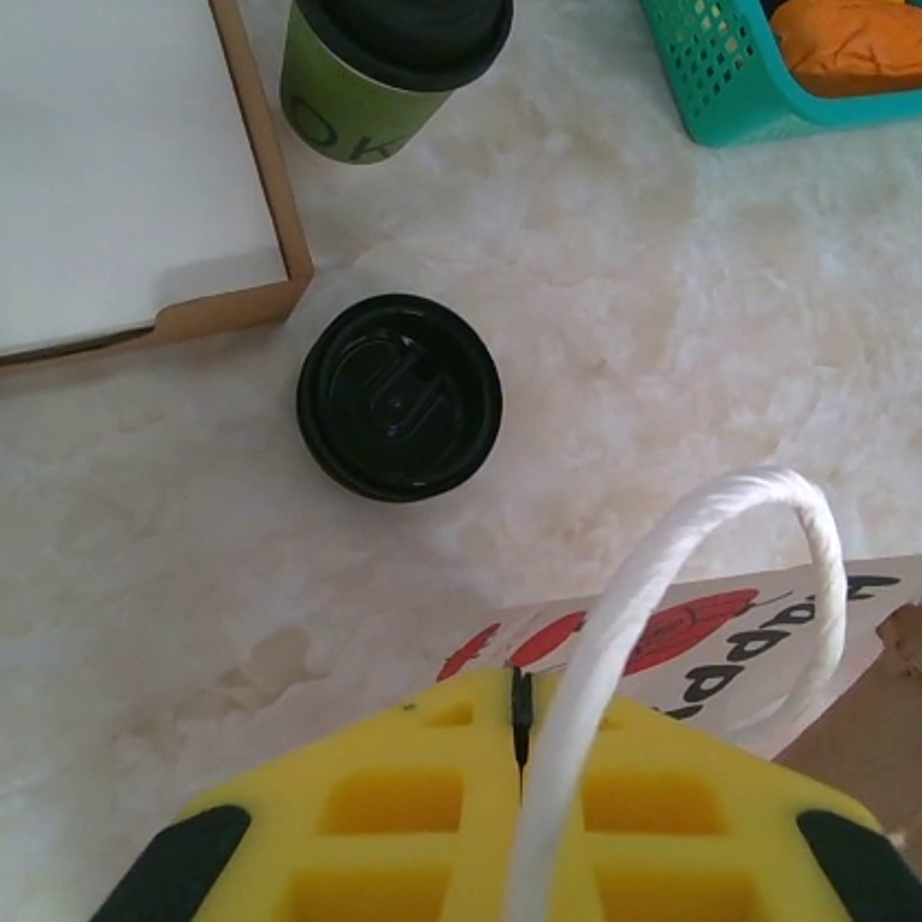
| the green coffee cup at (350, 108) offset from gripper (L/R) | Left 7.2 cm. |
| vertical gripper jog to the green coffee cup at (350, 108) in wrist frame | Up 2.5 cm. |
